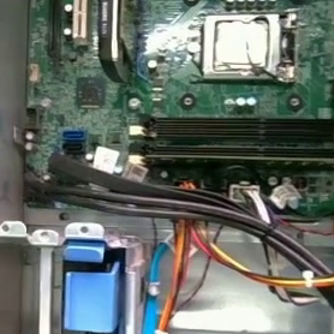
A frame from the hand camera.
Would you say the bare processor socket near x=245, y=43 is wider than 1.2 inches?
yes
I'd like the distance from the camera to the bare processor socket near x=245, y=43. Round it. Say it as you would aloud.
thirteen inches
